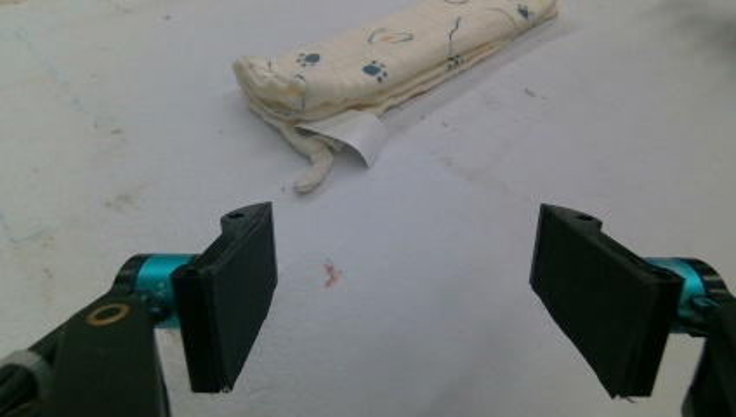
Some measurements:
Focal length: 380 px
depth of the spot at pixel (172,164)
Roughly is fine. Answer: 20 cm
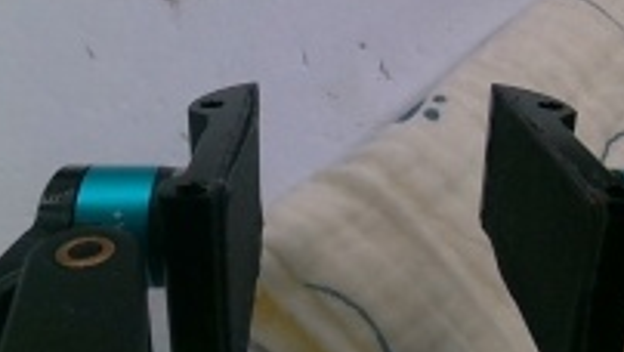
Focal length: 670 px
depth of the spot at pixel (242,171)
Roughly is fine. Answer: 8 cm
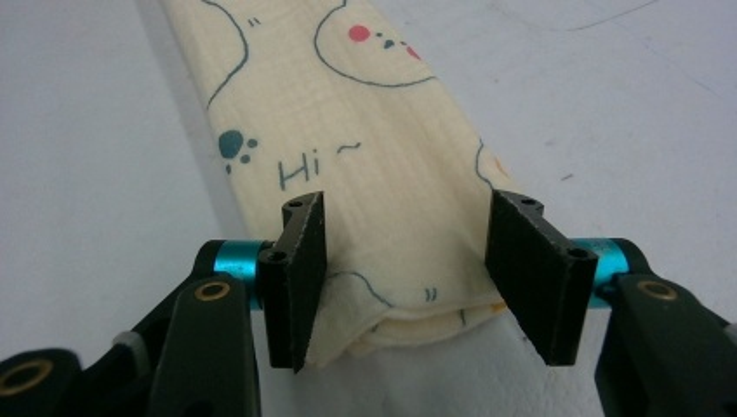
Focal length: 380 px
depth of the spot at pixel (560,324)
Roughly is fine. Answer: 7 cm
